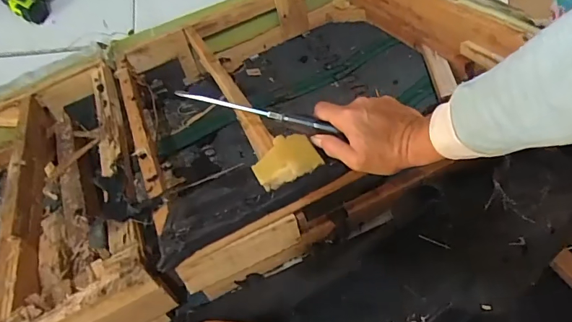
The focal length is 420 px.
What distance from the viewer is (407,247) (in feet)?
1.721

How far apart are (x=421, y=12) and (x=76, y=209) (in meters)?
0.701

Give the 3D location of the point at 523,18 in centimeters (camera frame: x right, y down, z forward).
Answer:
(35.6, -21.4, 63.2)

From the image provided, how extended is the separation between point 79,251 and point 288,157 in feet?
1.070

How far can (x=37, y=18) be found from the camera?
1025mm

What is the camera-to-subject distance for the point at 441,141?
409mm

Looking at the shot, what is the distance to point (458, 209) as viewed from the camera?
0.540 meters

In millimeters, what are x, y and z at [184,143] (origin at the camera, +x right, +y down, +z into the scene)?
(-204, -36, 847)

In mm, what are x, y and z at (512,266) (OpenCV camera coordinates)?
(256, 119, 476)

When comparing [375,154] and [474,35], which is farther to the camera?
[474,35]

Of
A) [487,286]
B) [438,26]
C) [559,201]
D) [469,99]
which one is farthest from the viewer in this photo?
[438,26]

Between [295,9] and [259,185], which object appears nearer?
[259,185]

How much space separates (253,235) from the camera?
49.8cm

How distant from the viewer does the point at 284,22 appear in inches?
38.36

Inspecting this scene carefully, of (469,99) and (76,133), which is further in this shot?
(76,133)

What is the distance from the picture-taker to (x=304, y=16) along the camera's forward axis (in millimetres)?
989

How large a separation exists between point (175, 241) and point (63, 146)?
1.504 feet

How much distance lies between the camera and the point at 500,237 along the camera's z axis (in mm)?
504

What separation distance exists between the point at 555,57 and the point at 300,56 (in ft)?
2.251

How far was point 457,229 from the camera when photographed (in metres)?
0.526

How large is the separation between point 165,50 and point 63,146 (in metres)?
0.281

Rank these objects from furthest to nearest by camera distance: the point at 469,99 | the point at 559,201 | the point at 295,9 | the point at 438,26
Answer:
the point at 295,9
the point at 438,26
the point at 559,201
the point at 469,99

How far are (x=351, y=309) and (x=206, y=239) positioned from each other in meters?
0.177
